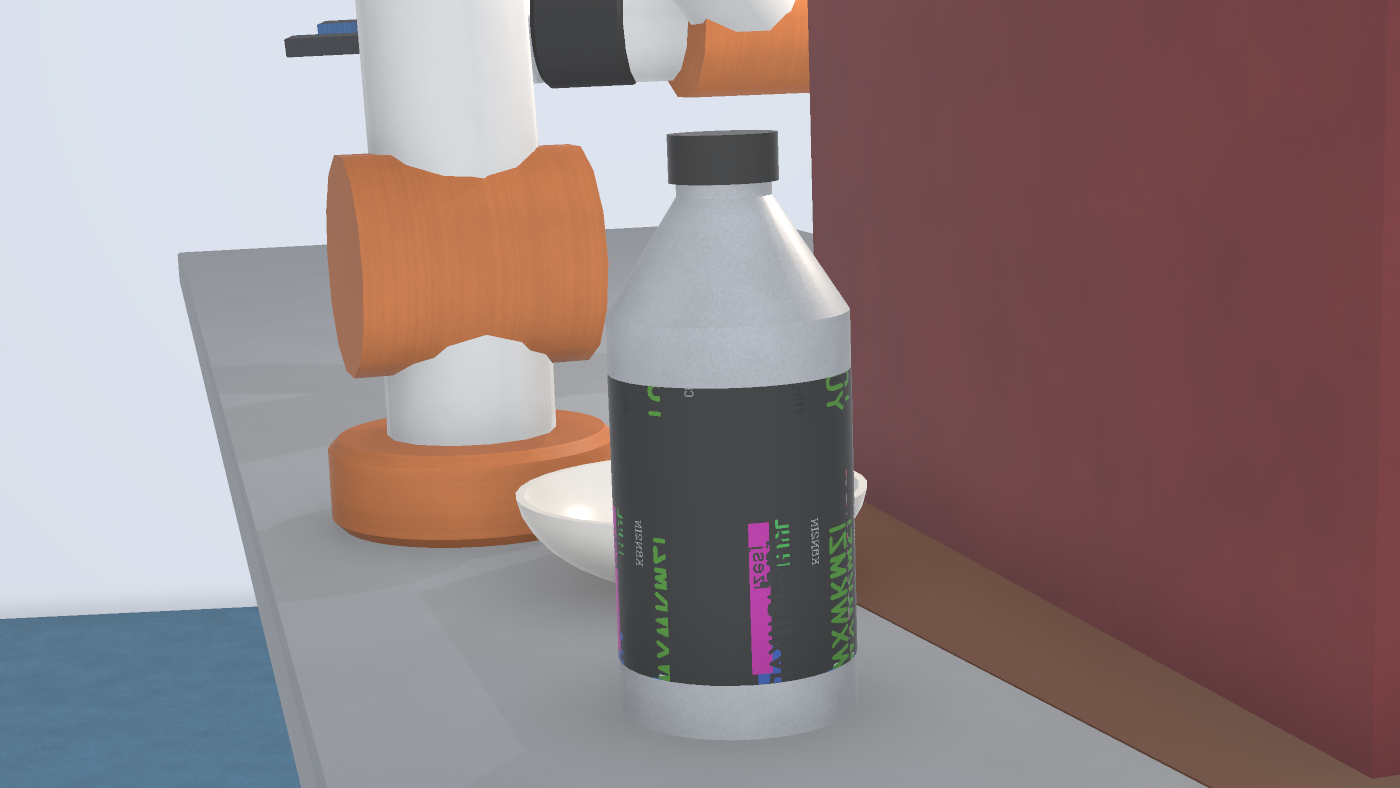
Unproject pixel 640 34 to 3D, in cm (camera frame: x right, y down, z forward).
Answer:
(-3.2, -19.0, 112.4)

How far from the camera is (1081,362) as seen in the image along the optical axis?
25.68 inches

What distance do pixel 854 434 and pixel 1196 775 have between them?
1.120 ft

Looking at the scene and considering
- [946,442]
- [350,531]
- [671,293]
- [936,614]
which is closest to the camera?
[671,293]

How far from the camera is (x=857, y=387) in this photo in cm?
84.4

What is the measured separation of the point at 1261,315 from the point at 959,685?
137mm

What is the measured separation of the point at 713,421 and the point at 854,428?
306 millimetres

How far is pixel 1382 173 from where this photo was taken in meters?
0.495

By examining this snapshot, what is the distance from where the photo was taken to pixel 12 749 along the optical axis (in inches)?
120.18

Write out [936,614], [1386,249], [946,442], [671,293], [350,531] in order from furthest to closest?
1. [350,531]
2. [946,442]
3. [936,614]
4. [671,293]
5. [1386,249]

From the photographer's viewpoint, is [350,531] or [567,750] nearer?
[567,750]

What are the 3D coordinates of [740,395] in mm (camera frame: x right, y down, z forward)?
(10, 0, 549)

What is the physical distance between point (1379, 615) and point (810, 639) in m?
0.145

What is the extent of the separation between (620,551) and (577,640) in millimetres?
94

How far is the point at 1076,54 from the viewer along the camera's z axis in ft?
2.098

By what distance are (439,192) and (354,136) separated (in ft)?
9.705

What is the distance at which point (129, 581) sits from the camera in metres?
3.779

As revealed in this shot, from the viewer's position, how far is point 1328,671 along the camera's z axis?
0.533 meters

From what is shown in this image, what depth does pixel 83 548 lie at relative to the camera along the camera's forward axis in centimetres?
376.3

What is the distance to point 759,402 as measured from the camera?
0.550 metres

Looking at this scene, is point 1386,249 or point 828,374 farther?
point 828,374

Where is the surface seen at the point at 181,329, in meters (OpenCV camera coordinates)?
(-0.907, -0.113, 3.713)
